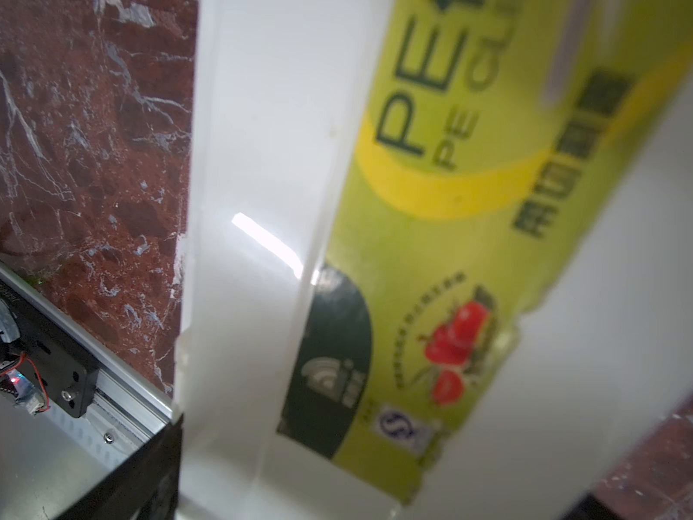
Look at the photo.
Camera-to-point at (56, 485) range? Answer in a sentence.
The distance between the lens and the point at (56, 485) is 13 inches.
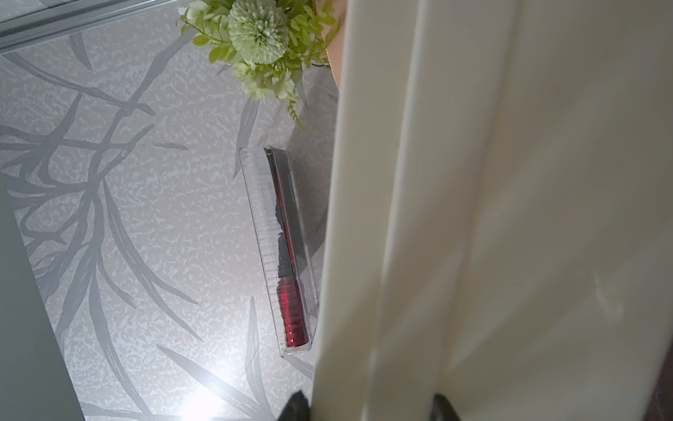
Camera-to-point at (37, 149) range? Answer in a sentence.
The distance between the lens and the point at (37, 149) is 29 inches.
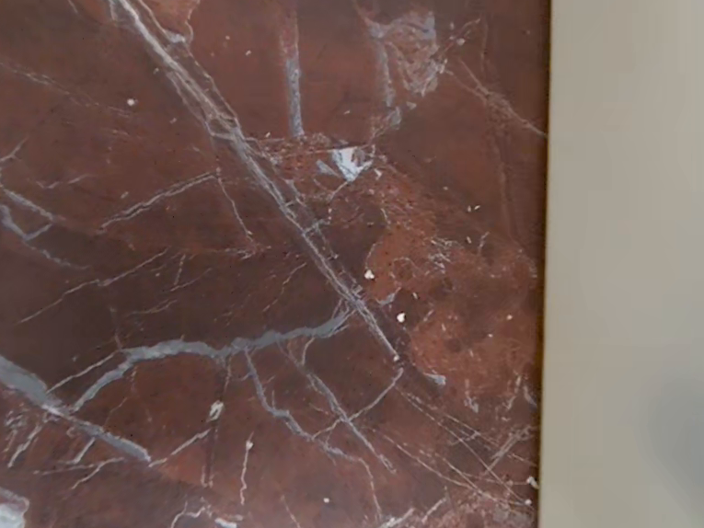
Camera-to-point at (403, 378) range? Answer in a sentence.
The distance between the lens and the point at (403, 378) is 7 inches.
